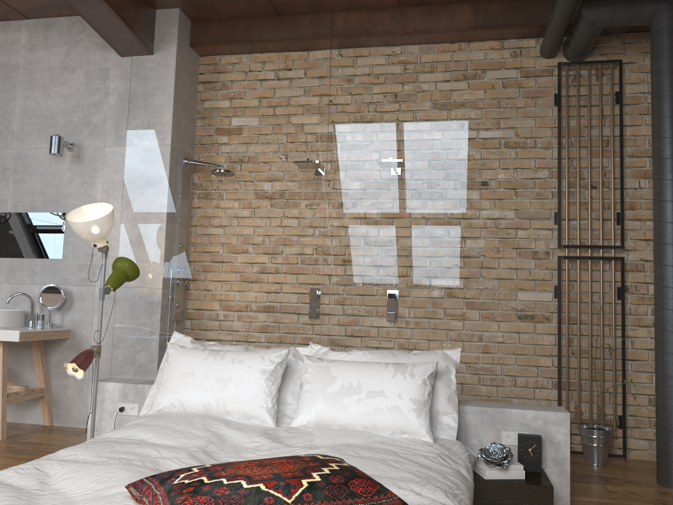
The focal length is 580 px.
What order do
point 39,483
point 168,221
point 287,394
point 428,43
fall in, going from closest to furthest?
point 39,483 < point 287,394 < point 428,43 < point 168,221

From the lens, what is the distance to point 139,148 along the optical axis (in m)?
3.96

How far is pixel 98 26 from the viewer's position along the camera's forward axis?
4364 mm

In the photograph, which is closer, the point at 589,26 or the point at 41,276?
the point at 589,26

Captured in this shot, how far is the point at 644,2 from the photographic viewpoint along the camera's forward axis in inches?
147

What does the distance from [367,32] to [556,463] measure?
9.08 feet

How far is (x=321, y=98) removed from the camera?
3.73 metres

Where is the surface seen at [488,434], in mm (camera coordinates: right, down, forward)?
(821, 981, 3146)

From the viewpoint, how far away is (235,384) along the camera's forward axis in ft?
9.94

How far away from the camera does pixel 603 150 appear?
14.1ft

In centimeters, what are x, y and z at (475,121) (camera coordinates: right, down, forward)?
(84, -79, 352)

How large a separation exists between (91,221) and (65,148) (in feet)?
6.11

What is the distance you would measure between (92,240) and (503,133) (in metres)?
2.51

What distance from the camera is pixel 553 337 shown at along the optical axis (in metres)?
3.32

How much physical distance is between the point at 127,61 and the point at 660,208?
13.5ft

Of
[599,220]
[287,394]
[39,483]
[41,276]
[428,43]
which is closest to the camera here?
[39,483]

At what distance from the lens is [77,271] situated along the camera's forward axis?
184 inches

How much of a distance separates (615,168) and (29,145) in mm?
4654

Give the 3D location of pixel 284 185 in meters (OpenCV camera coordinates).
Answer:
(-0.33, -0.43, 3.73)

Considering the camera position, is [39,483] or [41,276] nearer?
[39,483]

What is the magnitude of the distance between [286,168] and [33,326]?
95.9 inches

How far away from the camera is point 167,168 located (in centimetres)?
390
